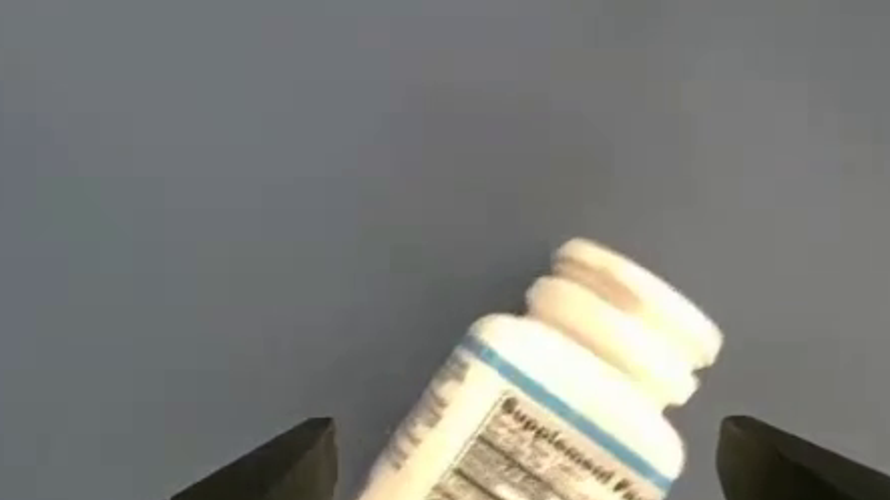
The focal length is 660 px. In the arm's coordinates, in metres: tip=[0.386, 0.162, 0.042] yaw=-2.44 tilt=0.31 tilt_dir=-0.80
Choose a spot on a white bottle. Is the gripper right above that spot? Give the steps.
White bottle: at (529, 466)
Where the gripper would land: (545, 445)
Error right in the image ≈ -0.002 m
Error up in the image ≈ -0.004 m
Image right, in the arm's axes = (cos(yaw), sin(yaw)) = (cos(-2.44), sin(-2.44)) = (-0.764, -0.645)
Image up, in the arm's axes = (-sin(yaw), cos(yaw)) = (0.645, -0.764)
Move = error right × image right + error up × image up = -0.002 × (-0.764, -0.645) + (-0.004) × (0.645, -0.764) = (-0.001, 0.004) m
New position = tip + move = (0.386, 0.162) + (-0.001, 0.004) = (0.385, 0.166) m
Distance to move = √((-0.001)² + 0.004²) = 0.004 m
Lined up (within 0.02 m)? 0.004 < 0.02, so yes
